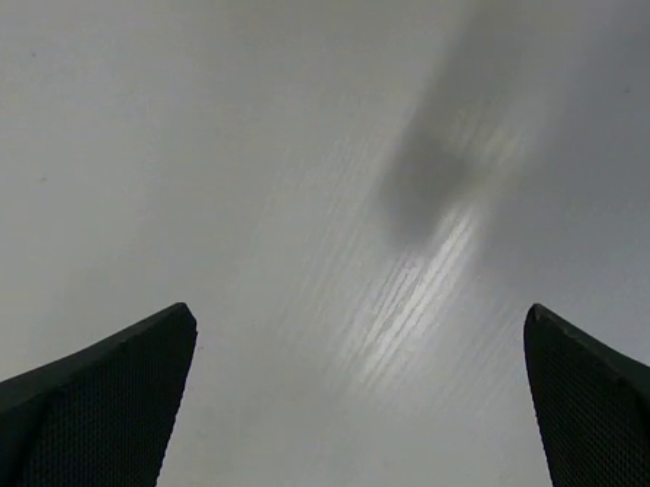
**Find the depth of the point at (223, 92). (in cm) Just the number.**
28.4

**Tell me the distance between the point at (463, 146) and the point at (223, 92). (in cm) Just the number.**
12.0

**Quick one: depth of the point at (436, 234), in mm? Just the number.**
257

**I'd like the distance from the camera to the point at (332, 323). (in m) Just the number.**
0.284

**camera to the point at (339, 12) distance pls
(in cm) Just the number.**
25.7

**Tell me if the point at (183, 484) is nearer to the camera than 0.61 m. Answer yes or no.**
yes

